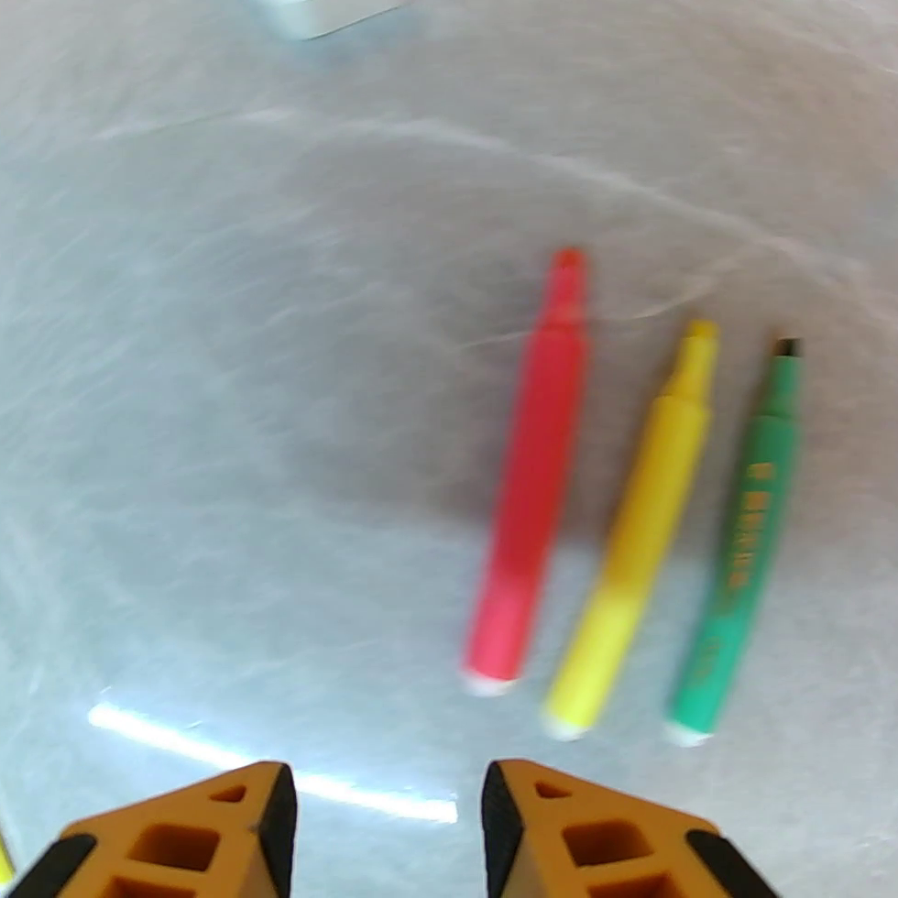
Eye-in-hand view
Is it an upward or downward move in the gripper's image to point at the red pen at [527, 473]?
Up.
How far left/right must the TCP travel to sit in line with the green pen at [743, 545]?
Right 99 mm.
What side-to-side motion aligns the claw with the yellow pen at [632, 545]?
Right 65 mm.
lateral delta fingertips to the red pen at [527, 473]
Right 37 mm.
Along the tool's pointing axis, how far past the tip is the green pen at [743, 545]?
Around 61 mm.
